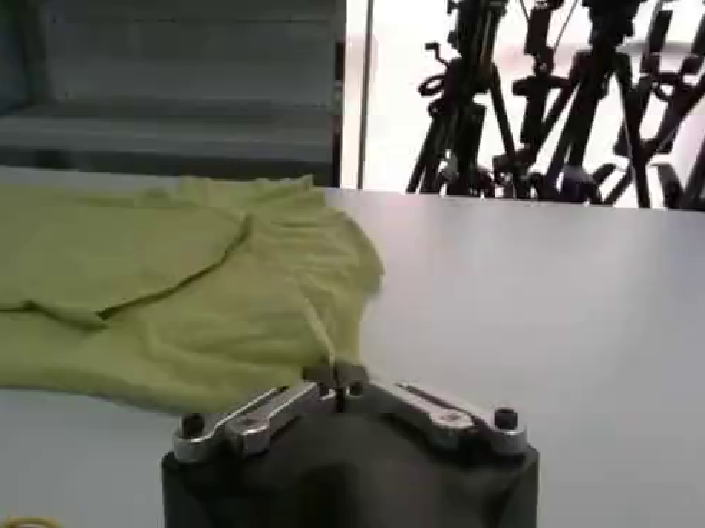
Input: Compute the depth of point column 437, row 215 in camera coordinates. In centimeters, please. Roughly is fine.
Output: The depth is 47 centimeters.
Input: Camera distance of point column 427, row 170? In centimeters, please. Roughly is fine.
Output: 102 centimeters from the camera.
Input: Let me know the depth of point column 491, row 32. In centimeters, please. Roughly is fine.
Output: Estimated at 83 centimeters.
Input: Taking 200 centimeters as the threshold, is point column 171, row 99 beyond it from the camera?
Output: No
